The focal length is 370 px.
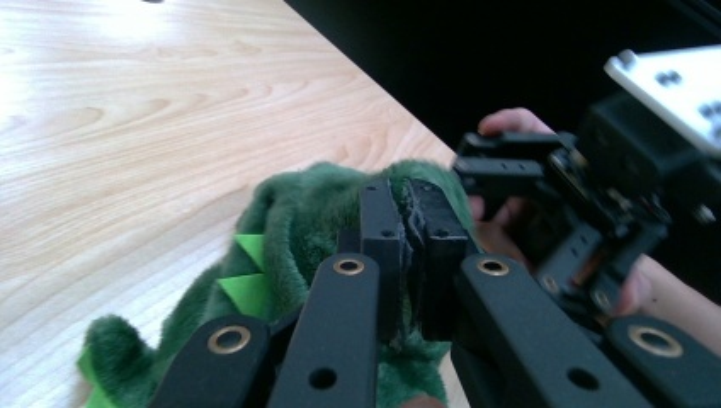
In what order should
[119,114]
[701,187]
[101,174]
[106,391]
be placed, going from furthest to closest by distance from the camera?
1. [119,114]
2. [101,174]
3. [701,187]
4. [106,391]

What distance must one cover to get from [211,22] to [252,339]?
0.436m

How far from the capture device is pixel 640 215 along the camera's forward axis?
0.606ft

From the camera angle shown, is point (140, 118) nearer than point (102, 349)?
No

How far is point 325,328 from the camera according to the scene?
0.057m

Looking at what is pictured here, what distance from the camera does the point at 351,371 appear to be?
5.0 centimetres

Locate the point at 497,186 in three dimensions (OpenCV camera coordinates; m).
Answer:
(0.073, -0.010, 0.198)

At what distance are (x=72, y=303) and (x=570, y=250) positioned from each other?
0.224 meters

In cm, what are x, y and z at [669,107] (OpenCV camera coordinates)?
(13.6, -4.3, 16.2)

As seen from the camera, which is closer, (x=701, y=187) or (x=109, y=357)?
(x=109, y=357)

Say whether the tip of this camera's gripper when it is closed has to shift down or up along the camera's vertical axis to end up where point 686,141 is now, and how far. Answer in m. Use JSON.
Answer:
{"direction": "up", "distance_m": 0.035}

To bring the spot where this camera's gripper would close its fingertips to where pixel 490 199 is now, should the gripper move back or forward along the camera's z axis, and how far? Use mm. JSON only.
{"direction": "forward", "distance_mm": 97}

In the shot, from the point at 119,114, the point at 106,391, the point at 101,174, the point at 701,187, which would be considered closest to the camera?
the point at 106,391

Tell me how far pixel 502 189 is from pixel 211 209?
176 millimetres

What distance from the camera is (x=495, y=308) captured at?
0.194 ft

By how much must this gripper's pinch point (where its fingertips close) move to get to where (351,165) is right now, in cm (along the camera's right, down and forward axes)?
(-1.9, -4.5, 24.4)

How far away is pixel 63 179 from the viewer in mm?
197

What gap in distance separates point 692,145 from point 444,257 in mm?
156

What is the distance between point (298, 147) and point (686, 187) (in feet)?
0.876

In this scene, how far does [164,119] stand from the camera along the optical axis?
26.6 centimetres

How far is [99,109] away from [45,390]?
17.5 cm

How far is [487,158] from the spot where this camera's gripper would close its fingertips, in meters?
0.117

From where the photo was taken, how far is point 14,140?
0.644 ft

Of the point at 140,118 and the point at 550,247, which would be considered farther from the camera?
the point at 140,118

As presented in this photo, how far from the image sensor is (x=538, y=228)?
0.689ft

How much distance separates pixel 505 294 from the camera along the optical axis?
6.2 cm

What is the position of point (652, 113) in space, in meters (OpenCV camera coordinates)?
(0.137, -0.043, 0.172)
